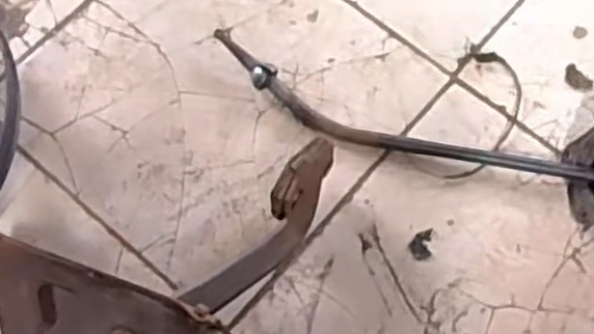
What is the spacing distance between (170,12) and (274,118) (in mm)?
187

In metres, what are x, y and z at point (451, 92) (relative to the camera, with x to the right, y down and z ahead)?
(0.181, -0.087, 0.884)

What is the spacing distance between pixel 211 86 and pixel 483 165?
32.4 cm

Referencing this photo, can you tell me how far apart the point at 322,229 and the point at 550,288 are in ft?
0.820

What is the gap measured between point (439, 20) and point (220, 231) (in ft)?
1.219

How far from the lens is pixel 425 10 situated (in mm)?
917

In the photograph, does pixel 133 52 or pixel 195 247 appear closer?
pixel 195 247

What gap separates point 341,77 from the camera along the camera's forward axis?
2.901 ft

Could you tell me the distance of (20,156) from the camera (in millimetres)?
825

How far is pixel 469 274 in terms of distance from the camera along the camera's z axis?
79.8 centimetres

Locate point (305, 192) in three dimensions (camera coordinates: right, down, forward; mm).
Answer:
(9, 26, 750)

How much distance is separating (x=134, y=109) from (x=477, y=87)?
15.77 inches

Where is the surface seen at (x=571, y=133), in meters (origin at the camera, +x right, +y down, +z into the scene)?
(0.315, -0.038, 0.870)

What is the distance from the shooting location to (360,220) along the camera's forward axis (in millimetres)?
813

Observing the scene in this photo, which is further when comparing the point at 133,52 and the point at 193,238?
the point at 133,52

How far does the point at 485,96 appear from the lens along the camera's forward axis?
0.880 meters

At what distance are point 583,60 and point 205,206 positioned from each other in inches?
19.01

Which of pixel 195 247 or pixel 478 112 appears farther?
pixel 478 112

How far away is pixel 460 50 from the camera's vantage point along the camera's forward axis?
90.0cm

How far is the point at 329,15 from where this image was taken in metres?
0.912

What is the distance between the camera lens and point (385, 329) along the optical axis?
0.770 m
